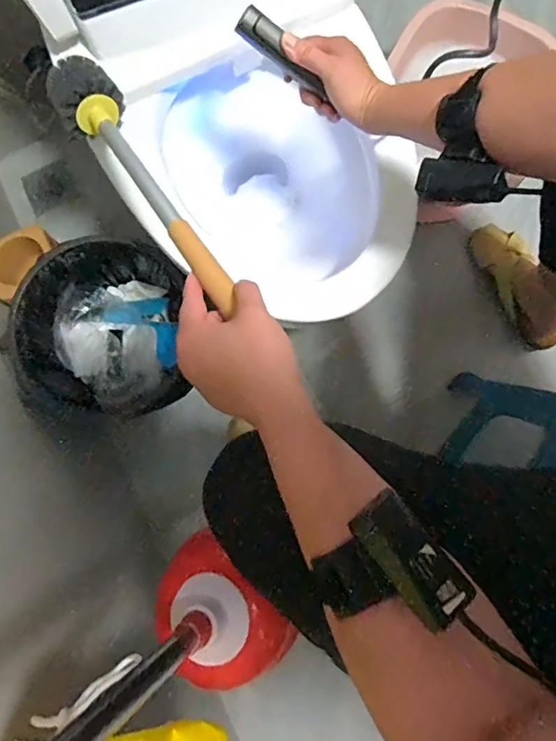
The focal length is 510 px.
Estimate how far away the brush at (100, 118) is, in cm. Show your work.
Edges: (52, 65), (233, 299)
Real size across the line of sight ≈ 29.9 cm
Apparent size = sqrt((233 - 52)^2 + (299 - 65)^2) = 296 px
Distance from the camera = focal length * real size / apparent size = 510 * 29.9 / 296 = 51.5 cm
